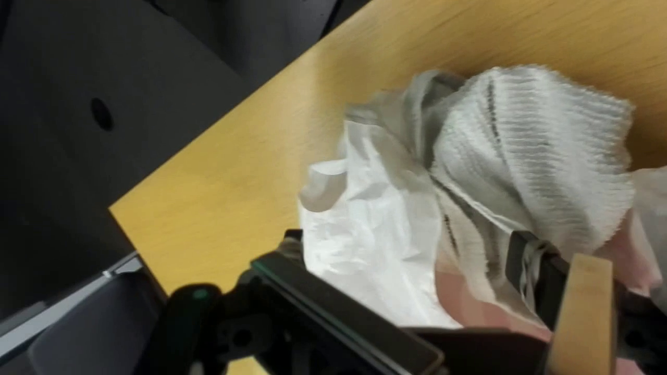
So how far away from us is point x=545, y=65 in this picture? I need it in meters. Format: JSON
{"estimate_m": 0.28}
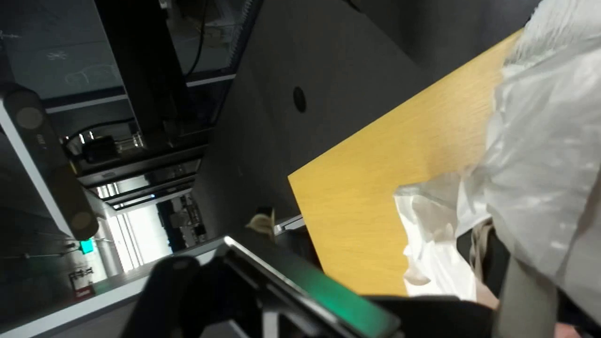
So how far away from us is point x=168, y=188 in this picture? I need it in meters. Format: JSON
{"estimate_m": 7.43}
